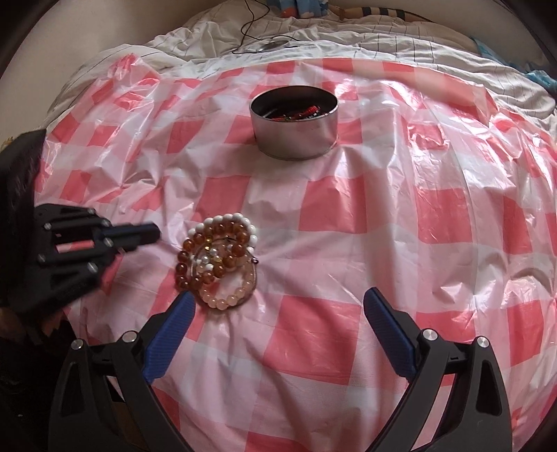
Any checkered plastic sheet in view? Write 1 for yes and 0 for no.
Answer: 1
In this image, which is closer: the spot at pixel [419, 297] or the spot at pixel [173, 240]?
Answer: The spot at pixel [419, 297]
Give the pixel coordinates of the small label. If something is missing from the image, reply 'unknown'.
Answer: unknown
